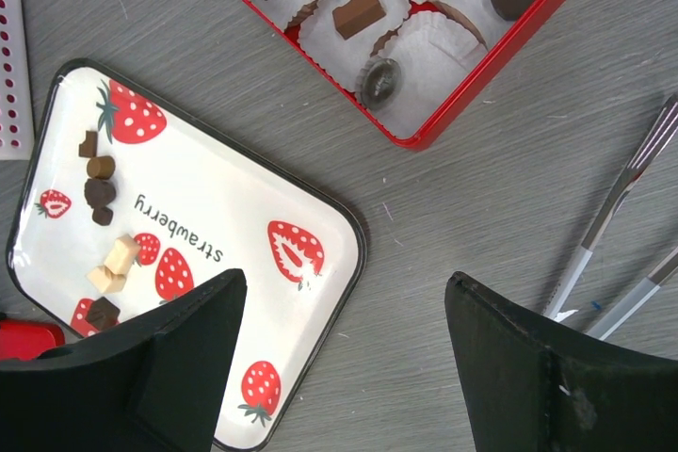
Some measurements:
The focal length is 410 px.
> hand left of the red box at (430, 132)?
Yes
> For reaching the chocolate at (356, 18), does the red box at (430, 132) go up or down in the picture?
Up
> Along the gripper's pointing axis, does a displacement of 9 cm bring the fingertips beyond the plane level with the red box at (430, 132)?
No
